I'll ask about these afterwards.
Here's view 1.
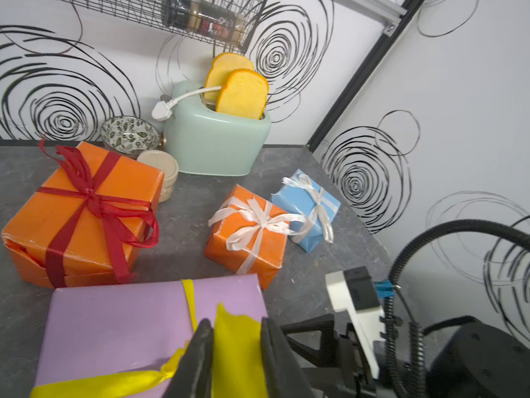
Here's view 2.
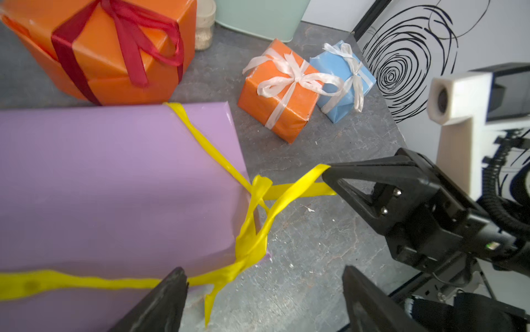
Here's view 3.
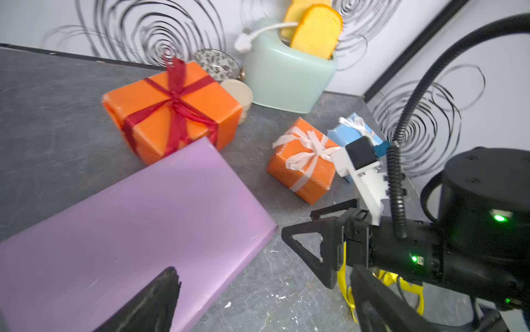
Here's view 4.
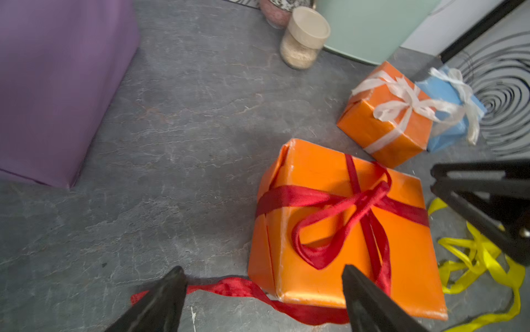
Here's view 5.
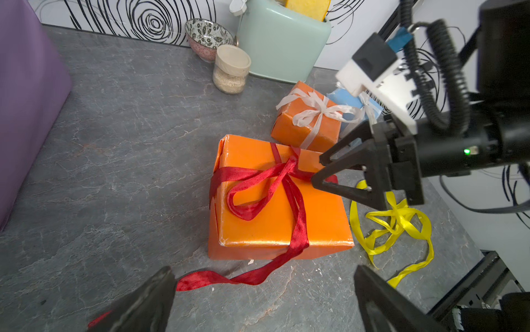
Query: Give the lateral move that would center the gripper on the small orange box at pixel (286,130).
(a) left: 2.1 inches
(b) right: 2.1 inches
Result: b
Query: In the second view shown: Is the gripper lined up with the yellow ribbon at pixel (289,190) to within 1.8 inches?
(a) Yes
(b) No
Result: a
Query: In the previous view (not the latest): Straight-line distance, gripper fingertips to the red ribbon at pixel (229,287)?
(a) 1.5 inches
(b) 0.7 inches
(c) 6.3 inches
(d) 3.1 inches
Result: c
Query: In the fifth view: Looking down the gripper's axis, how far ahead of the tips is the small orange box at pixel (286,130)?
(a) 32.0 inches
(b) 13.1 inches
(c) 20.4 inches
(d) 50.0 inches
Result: b
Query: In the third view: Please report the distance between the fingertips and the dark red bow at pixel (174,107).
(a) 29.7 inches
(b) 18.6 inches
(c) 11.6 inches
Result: c
